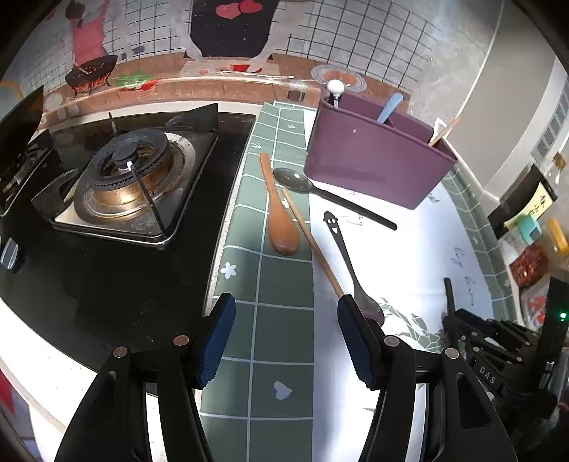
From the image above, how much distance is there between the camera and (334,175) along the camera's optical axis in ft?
0.860

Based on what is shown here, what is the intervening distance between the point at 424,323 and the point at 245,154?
30.1cm

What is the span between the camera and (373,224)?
252 millimetres

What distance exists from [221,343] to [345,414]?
0.130 m

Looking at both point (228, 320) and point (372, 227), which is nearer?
point (228, 320)

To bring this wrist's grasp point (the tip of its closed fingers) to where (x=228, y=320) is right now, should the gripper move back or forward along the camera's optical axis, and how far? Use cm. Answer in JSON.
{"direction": "back", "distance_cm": 3.1}

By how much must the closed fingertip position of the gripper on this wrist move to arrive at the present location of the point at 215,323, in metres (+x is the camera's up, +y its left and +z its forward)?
(-0.001, 0.029, -0.046)

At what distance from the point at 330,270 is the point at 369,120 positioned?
0.521 ft

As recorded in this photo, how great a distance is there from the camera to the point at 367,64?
0.309 metres

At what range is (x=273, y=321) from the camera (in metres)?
0.167

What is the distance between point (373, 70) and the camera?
317mm

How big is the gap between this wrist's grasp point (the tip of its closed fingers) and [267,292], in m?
0.052

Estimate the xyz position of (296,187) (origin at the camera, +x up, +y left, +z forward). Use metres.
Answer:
(0.064, -0.014, 0.258)

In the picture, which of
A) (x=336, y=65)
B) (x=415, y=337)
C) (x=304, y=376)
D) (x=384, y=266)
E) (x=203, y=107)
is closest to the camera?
(x=304, y=376)

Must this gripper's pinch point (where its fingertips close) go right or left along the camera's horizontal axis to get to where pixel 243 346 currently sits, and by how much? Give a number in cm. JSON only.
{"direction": "left", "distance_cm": 3.2}

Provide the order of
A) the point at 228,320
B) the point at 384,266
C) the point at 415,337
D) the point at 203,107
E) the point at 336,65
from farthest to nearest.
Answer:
the point at 336,65 > the point at 203,107 > the point at 384,266 > the point at 415,337 > the point at 228,320

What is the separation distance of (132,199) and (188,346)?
0.204m

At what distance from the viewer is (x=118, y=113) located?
12.87 inches

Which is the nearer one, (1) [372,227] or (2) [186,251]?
(2) [186,251]

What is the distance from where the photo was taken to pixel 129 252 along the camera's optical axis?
0.170 m

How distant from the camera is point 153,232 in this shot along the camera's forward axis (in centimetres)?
18.0

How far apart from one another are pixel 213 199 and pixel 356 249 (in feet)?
0.529

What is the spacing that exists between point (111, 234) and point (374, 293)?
27.2 centimetres

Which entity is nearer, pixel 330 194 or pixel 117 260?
pixel 117 260

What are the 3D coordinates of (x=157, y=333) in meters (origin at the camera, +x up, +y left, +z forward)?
(-0.073, 0.101, 0.140)

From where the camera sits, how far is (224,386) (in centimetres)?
13.0

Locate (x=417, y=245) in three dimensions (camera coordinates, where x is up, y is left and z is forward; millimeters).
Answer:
(-7, -171, 247)
